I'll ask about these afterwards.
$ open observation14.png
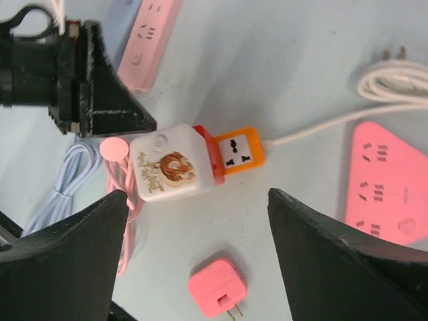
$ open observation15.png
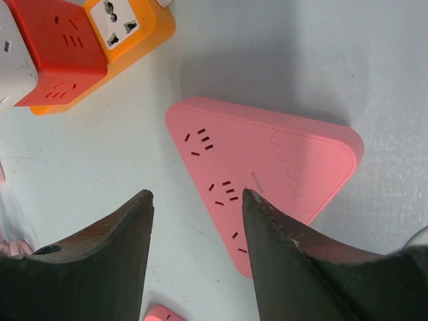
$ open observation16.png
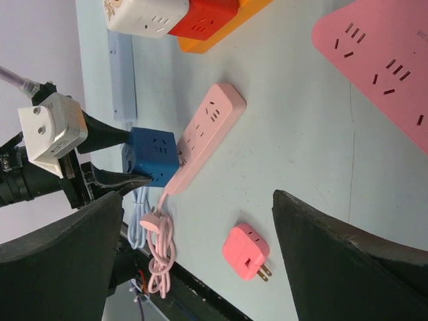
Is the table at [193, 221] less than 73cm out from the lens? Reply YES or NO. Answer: YES.
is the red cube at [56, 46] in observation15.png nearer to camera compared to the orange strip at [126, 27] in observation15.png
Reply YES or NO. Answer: YES.
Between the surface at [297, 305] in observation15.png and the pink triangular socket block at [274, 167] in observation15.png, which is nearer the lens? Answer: The surface at [297, 305] in observation15.png.
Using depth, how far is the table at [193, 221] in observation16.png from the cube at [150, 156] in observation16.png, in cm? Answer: 16.4cm.
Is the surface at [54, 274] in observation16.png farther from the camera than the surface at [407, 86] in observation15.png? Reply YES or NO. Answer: NO.
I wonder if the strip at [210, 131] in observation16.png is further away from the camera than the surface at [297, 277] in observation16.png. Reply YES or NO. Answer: YES.
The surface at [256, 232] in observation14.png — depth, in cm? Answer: 36.5cm.
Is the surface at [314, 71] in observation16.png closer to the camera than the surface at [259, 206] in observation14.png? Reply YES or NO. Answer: YES.
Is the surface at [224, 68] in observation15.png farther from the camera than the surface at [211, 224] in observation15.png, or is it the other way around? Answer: The surface at [211, 224] in observation15.png.
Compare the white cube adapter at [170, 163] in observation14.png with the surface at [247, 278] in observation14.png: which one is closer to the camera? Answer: The white cube adapter at [170, 163] in observation14.png.
